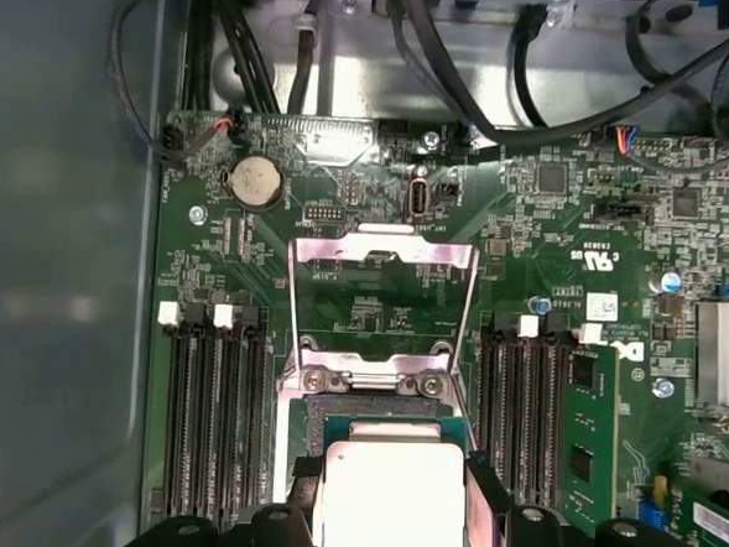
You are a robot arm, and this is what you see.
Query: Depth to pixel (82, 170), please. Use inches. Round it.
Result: 6 in
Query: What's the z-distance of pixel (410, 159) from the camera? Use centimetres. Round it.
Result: 20 cm
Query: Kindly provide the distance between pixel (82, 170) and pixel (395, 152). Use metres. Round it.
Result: 0.12 m
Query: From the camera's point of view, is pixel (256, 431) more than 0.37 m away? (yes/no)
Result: no
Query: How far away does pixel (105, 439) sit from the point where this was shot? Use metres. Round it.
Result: 0.17 m
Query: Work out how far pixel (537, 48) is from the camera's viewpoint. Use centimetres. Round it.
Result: 22 cm
